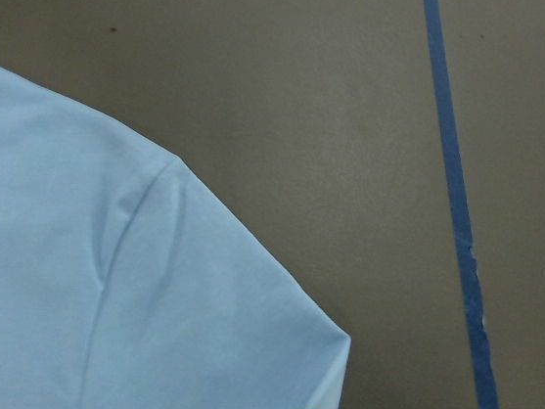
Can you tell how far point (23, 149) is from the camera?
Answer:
11 inches
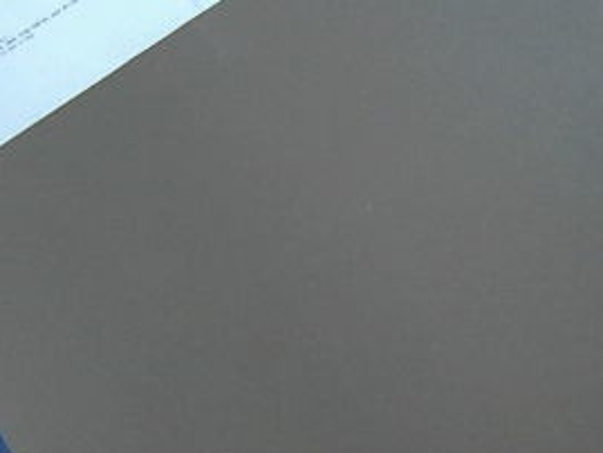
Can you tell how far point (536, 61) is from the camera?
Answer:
22 inches
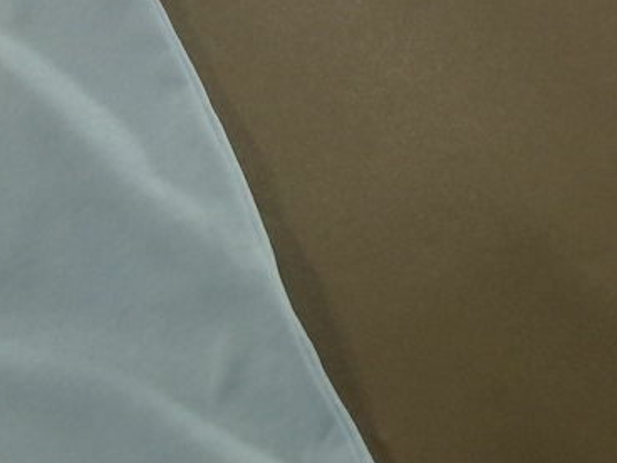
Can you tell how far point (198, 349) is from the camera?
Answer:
8 inches
